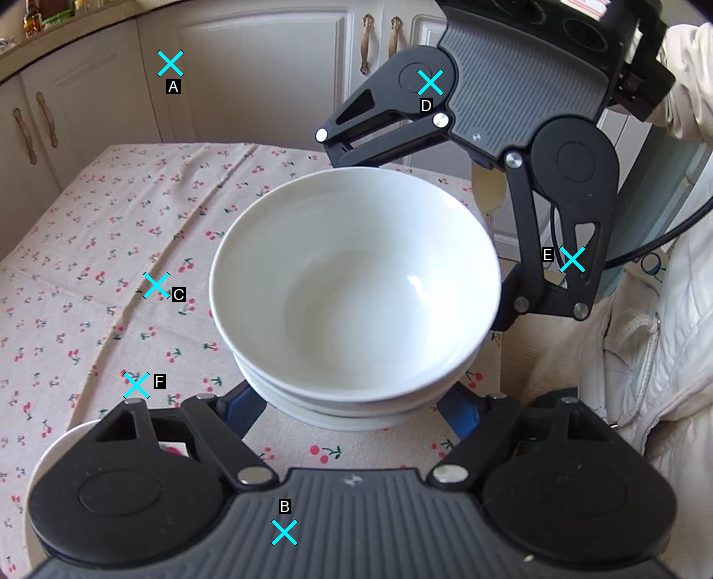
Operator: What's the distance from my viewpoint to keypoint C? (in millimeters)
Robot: 247 mm.
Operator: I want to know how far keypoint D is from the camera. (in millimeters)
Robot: 143 mm.
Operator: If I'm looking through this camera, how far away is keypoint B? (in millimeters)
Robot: 44 mm.
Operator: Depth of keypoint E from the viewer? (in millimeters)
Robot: 136 mm.
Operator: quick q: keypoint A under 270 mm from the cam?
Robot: Nope.
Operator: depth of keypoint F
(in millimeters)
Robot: 195 mm.
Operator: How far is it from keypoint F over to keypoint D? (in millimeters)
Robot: 267 mm.
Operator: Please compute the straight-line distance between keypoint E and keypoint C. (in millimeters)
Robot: 297 mm.
